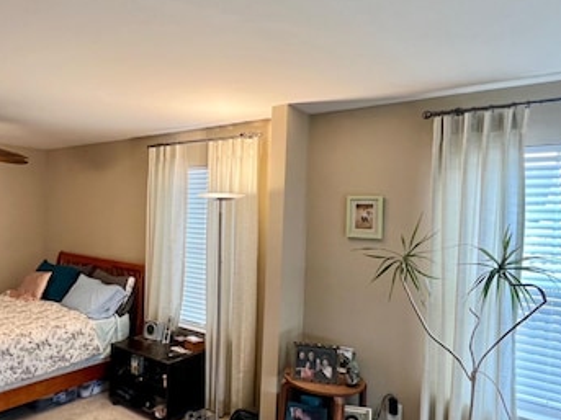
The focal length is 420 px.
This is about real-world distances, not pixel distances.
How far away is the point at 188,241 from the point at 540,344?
8.55 feet

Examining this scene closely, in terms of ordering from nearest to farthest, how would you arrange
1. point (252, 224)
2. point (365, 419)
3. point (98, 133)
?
point (365, 419) → point (252, 224) → point (98, 133)

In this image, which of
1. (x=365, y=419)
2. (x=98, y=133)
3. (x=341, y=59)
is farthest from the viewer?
(x=98, y=133)

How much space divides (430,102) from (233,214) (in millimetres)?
1575

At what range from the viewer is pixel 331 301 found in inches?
122

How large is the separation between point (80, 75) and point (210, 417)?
2725 mm

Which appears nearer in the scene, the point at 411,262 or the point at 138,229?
the point at 411,262

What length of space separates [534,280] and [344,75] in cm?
152

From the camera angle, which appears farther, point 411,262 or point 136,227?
point 136,227

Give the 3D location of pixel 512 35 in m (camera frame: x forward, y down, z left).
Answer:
(1.98, -0.73, -0.95)

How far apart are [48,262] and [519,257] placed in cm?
471

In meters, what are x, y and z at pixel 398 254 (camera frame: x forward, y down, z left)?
(2.90, 0.30, -0.74)

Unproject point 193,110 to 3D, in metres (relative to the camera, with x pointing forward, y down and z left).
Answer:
(3.14, -0.75, 0.68)

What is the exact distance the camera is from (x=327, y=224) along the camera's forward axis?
3.14 meters

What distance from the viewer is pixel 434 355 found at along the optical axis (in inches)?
104

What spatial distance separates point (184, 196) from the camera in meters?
3.76

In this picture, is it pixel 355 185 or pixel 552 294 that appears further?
pixel 355 185

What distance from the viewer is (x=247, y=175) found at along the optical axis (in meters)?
3.38

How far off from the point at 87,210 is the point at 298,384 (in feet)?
10.9

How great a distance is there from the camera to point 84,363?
11.3 ft

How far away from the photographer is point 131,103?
2.93 metres

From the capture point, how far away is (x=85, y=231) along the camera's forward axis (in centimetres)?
466

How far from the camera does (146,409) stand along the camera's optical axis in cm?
331
